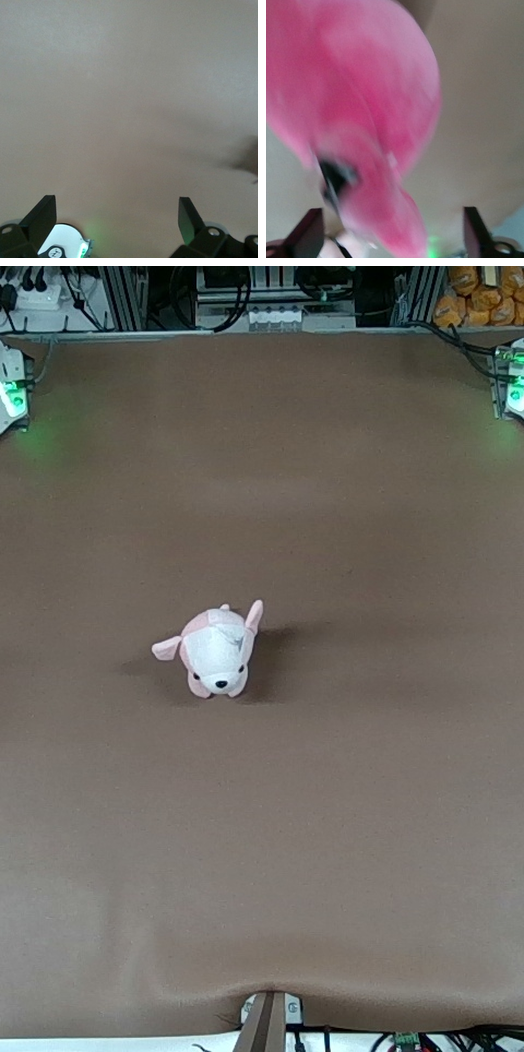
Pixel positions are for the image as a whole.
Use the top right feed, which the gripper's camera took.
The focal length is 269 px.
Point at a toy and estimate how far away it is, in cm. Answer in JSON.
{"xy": [343, 108], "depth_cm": 17.7}
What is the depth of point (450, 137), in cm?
48.2
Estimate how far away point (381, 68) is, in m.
0.193
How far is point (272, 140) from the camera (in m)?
0.340
